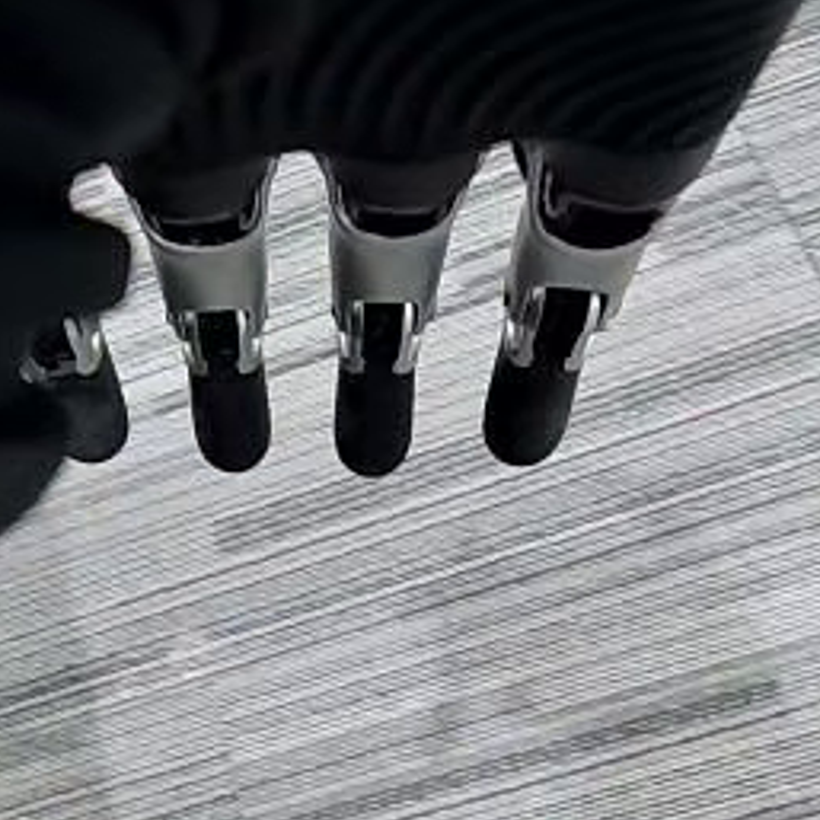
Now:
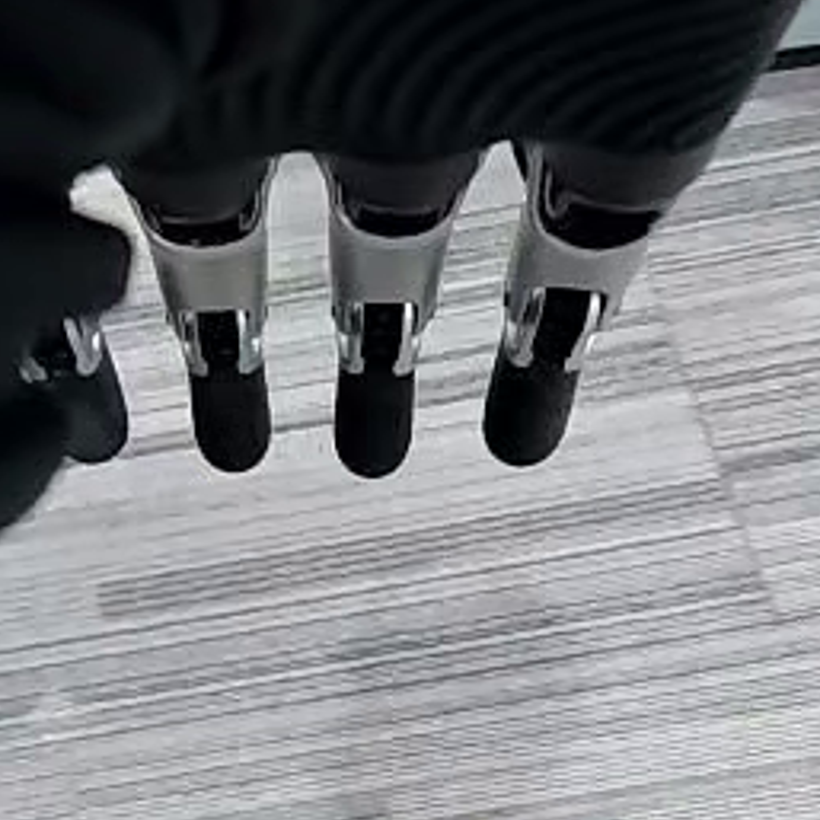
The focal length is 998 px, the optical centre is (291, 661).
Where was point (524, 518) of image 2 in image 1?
[633, 389]
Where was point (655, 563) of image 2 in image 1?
[779, 413]
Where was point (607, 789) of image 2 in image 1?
[757, 651]
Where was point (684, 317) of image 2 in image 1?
[776, 151]
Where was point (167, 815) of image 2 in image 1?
[315, 734]
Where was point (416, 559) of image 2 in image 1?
hidden
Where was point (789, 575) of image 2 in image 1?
out of view
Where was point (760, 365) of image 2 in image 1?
out of view
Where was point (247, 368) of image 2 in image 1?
on the gripper
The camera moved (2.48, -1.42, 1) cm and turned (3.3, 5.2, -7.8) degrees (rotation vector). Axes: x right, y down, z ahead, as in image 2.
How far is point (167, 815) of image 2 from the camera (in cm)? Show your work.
In image 1: (315, 734)
Lens distortion: small
Without the rotation = (315, 734) rotated by (-3.3, -5.2, 7.8) degrees = (210, 789)
Parallax in x = 210 - 167 = 43 px
Pixels from centre = 210 - 291 = -81 px
Depth = (focal length * move right - pixels from centre * move ahead) / parallax = (998 * 2.48 - (-81) * 1) / 43 = (2475.04 - (-81)) / 43 = 2556.04 / 43 = 59.4 cm
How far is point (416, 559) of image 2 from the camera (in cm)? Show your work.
In image 1: hidden, so can't triangulate
Depth: about 66.1 cm
